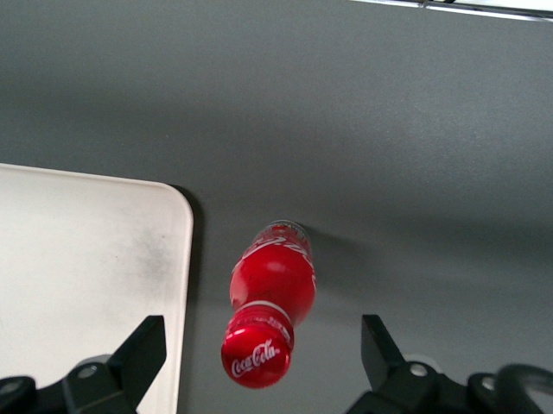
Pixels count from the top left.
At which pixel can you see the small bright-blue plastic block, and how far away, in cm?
not in this picture
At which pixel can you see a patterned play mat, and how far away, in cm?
not in the image
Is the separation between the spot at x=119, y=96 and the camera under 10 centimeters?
no
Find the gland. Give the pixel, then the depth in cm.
not in frame
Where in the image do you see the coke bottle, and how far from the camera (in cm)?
x=270, y=310, 13.2 centimeters
